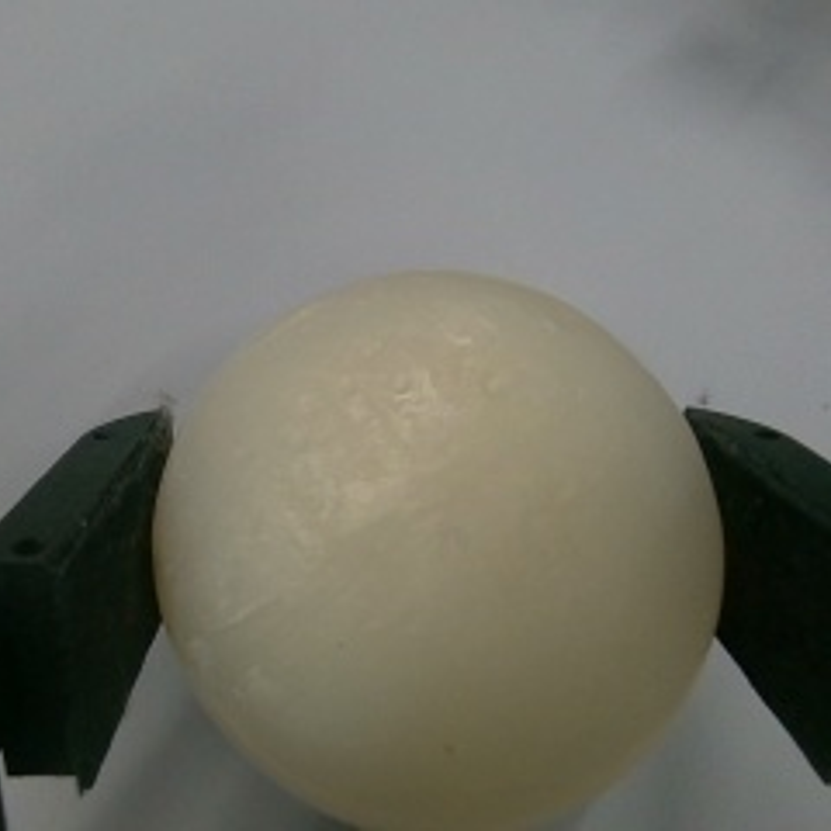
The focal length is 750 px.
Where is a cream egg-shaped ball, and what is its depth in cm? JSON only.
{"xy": [441, 541], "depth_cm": 7.2}
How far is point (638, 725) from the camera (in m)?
0.076
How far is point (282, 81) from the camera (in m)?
0.165
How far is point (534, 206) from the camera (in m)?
0.154
